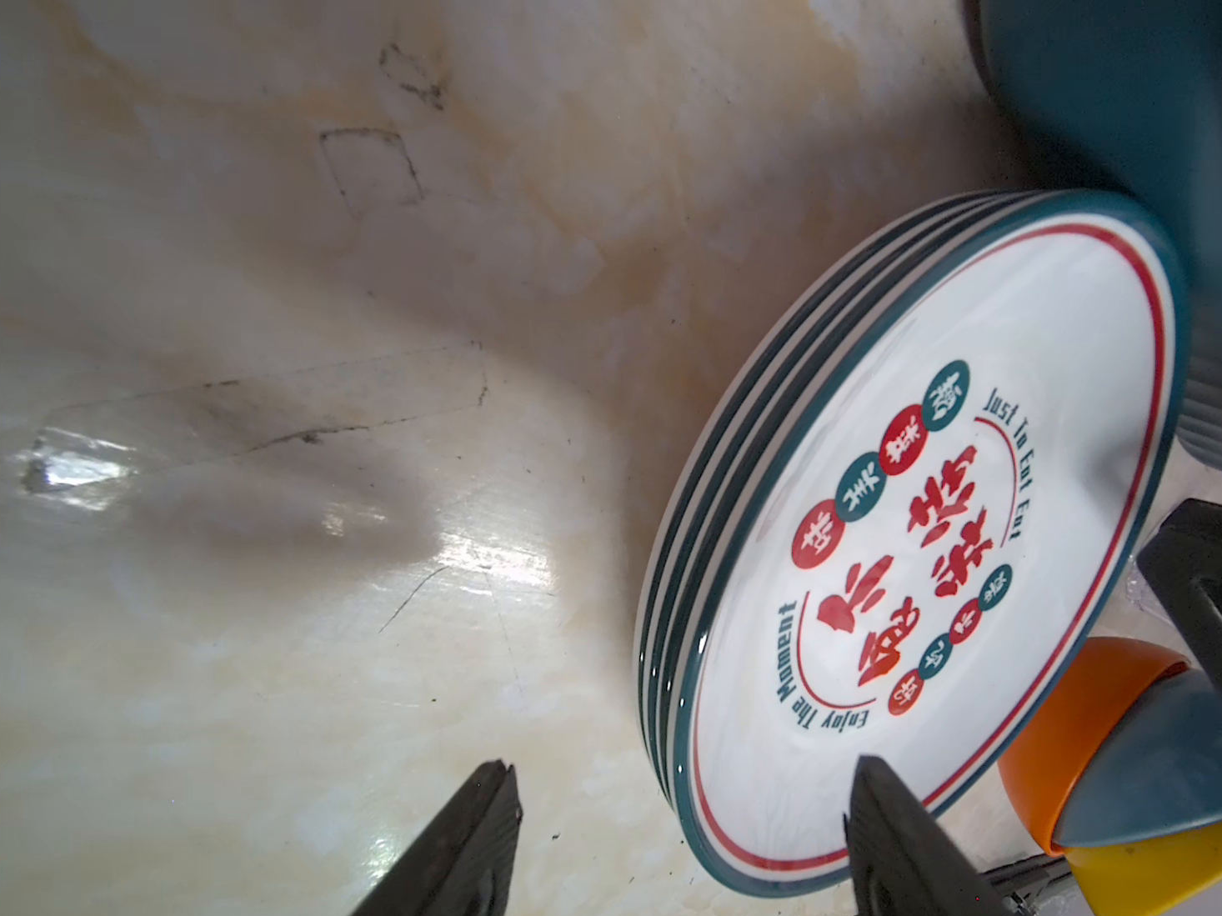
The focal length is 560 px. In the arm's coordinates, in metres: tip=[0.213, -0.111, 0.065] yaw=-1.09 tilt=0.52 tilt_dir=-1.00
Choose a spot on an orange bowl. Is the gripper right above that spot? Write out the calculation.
Orange bowl: pixel (1082, 720)
Spot straight below the gripper: (552, 604)
Error right in the image ≈ 0.223 m
Error up in the image ≈ -0.112 m
Image right, in the arm's axes = (cos(yaw), sin(yaw)) = (cos(-1.09), sin(-1.09)) = (0.462, -0.887)
Image up, in the arm's axes = (-sin(yaw), cos(yaw)) = (0.887, 0.462)
Move = error right × image right + error up × image up = 0.223 × (0.462, -0.887) + (-0.112) × (0.887, 0.462) = (0.004, -0.250) m
New position = tip + move = (0.213, -0.111) + (0.004, -0.250) = (0.217, -0.361) m
Length of the move = √(0.004² + (-0.250)²) = 0.250 m
Lined up (within 0.02 m)? 0.250 ≥ 0.02, so no
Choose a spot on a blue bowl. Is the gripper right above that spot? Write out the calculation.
Blue bowl: pixel (1165, 769)
Spot straight below the gripper: (552, 604)
Error right in the image ≈ 0.221 m
Error up in the image ≈ -0.108 m
Image right, in the arm's axes = (cos(yaw), sin(yaw)) = (cos(-1.09), sin(-1.09)) = (0.462, -0.887)
Image up, in the arm's axes = (-sin(yaw), cos(yaw)) = (0.887, 0.462)
Move = error right × image right + error up × image up = 0.221 × (0.462, -0.887) + (-0.108) × (0.887, 0.462) = (0.006, -0.246) m
New position = tip + move = (0.213, -0.111) + (0.006, -0.246) = (0.219, -0.357) m
Length of the move = √(0.006² + (-0.246)²) = 0.246 m
Lined up (within 0.02 m)? 0.246 ≥ 0.02, so no
